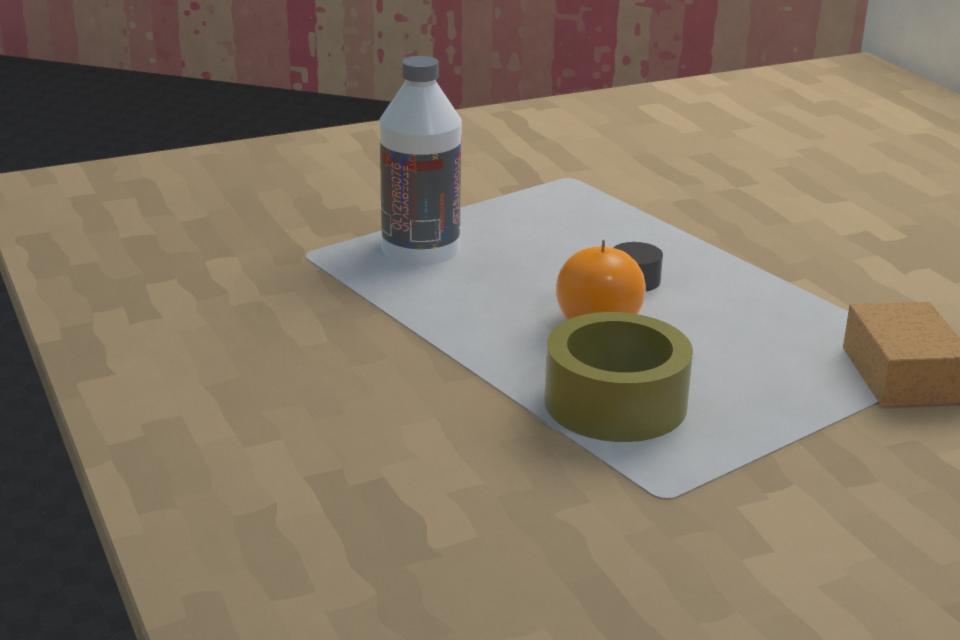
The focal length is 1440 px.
1. Along the viewing direction, how far away is the bottle at (420, 169), in millimetres?
1211
2. Can you tell how far the box at (904, 353) is from the camera, in millimetres?
1047
3. which one is more distant the spot at pixel (656, 417) or the spot at pixel (66, 132)
spot at pixel (66, 132)
4. Estimate, in the real 3D scene, the distance from the box at (904, 353) to the spot at pixel (656, 417). Answer in millimetres.
194
5. Estimate the distance from the camera to the spot at pixel (673, 137). Answer in millimetres.
1541
6. Would you say the spot at pixel (288, 442) sits under 2000 mm away from the camera? Answer yes or no.
yes
7. Distance between the spot at pixel (679, 336) and the bottle at (420, 169) please
Answer in millimetres.
290
